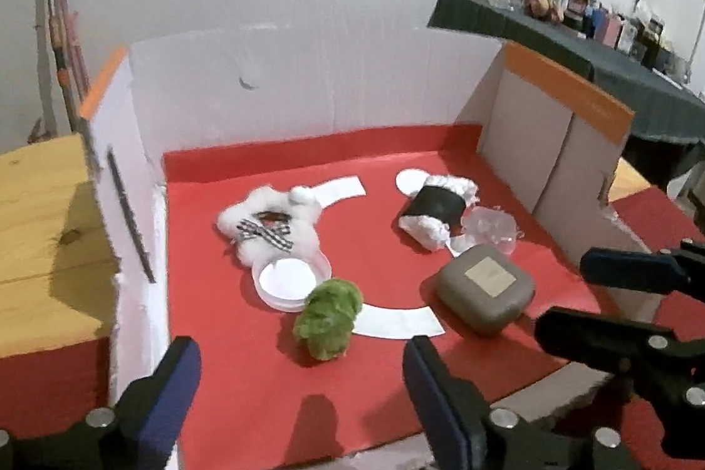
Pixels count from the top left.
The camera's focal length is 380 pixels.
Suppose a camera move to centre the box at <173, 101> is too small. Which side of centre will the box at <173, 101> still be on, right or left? Left
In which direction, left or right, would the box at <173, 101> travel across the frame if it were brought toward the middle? Right
